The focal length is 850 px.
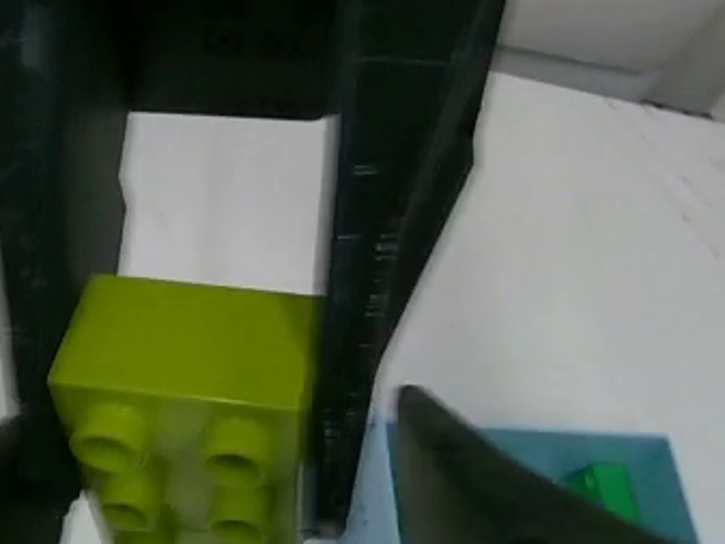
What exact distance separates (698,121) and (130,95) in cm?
69.0

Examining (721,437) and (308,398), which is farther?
(721,437)

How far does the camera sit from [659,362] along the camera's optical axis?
0.587 metres

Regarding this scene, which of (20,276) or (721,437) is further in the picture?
(721,437)

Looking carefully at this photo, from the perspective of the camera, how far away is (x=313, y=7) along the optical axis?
5.68 inches

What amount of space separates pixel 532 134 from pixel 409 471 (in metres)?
0.598

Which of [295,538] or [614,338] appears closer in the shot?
[295,538]

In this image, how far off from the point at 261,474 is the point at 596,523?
41 mm

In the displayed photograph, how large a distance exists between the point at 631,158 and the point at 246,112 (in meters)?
0.588

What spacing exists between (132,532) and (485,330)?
0.443 meters

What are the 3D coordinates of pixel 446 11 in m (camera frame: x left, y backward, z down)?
(-0.010, -0.102, -0.030)

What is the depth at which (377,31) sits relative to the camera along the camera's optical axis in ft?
0.329

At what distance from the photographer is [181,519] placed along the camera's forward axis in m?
0.121

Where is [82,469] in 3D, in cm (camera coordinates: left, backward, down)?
(4.0, -11.7, 2.8)

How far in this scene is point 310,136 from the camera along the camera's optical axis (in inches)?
23.33

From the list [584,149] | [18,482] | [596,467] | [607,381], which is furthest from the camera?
[584,149]

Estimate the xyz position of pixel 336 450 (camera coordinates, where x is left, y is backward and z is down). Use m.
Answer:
(0.004, -0.112, 0.024)

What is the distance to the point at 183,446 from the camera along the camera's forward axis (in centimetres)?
11.0

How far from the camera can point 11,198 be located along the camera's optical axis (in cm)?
10.3

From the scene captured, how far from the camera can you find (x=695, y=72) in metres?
0.850

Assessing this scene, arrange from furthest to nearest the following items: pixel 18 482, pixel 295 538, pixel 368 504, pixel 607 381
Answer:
pixel 607 381 → pixel 368 504 → pixel 295 538 → pixel 18 482

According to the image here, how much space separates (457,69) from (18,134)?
0.054 metres

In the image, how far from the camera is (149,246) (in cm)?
49.8
